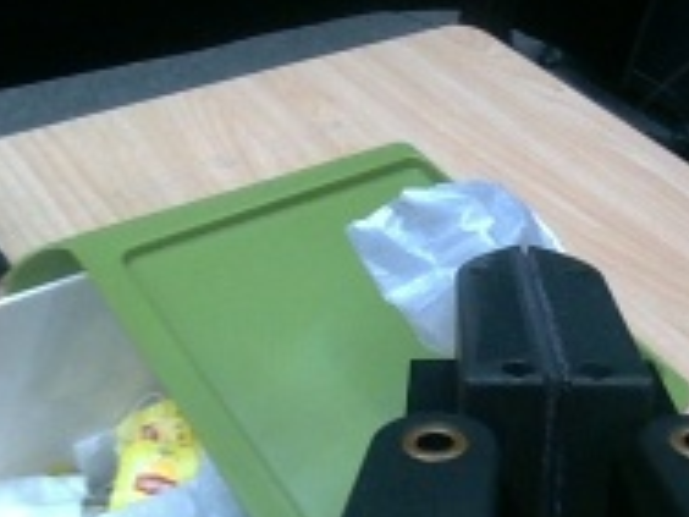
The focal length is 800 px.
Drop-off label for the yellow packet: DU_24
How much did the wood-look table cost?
I can't tell the table's price from a photo.
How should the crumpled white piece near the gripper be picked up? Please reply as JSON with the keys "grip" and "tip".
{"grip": "gentle pinch", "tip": "grasp a raised fold and lift slowly so it doesn't tear"}
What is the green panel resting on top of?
A pale open container
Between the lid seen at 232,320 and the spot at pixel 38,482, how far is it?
0.094 m
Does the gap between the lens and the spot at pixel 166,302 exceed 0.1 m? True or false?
true
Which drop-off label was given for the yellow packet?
DU_24
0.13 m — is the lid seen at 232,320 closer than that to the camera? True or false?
false
